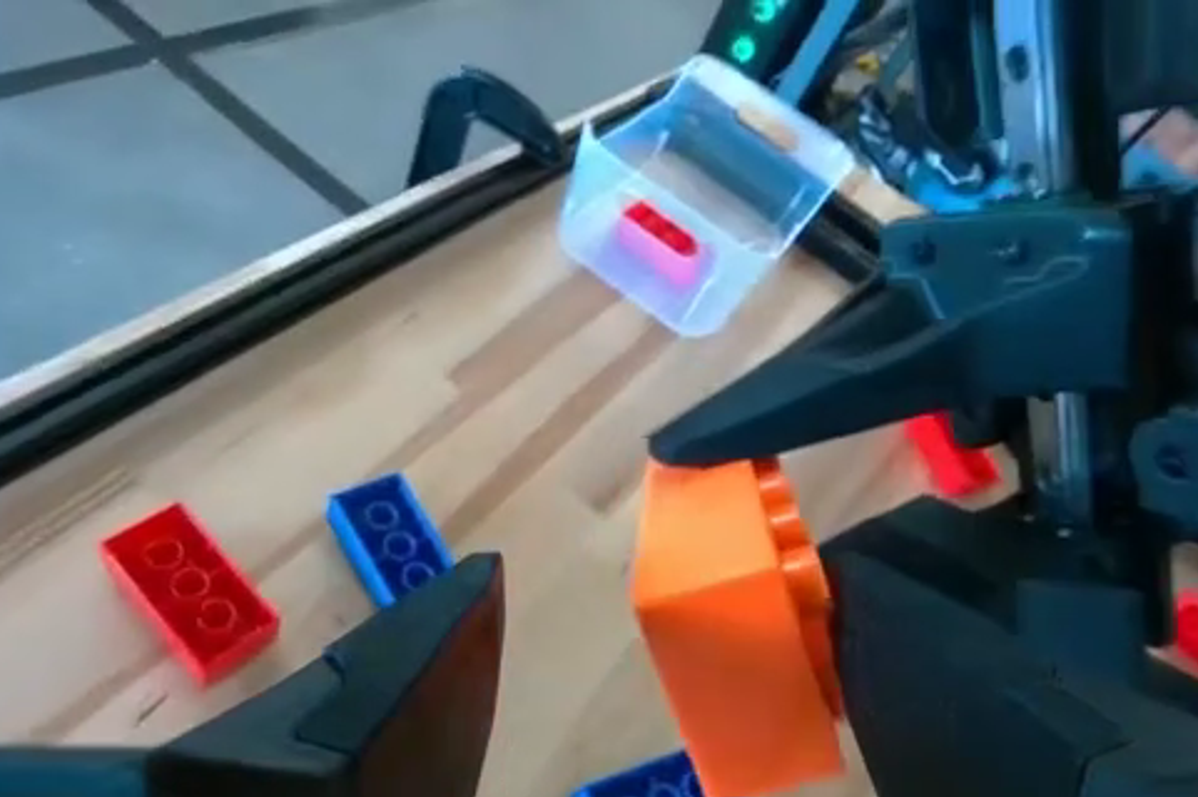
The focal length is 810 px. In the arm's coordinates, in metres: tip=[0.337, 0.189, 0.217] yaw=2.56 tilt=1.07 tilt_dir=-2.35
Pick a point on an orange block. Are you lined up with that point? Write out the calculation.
Orange block: pixel (731, 584)
Where the gripper would land if lowered straight down: (680, 596)
Gap right in the image ≈ 0.005 m
Gap up in the image ≈ 0.000 m
Image right, in the arm's axes = (cos(yaw), sin(yaw)) = (cos(2.56), sin(2.56)) = (-0.836, 0.549)
Image up, in the arm's axes = (-sin(yaw), cos(yaw)) = (-0.549, -0.836)
Move = gap right × image right + gap up × image up = 0.005 × (-0.836, 0.549) + 0.000 × (-0.549, -0.836) = (-0.004, 0.003) m
New position = tip + move = (0.337, 0.189) + (-0.004, 0.003) = (0.333, 0.192) m
Length of the move = √((-0.004)² + 0.003²) = 0.005 m
Lined up (within 0.02 m)? 0.005 < 0.02, so yes
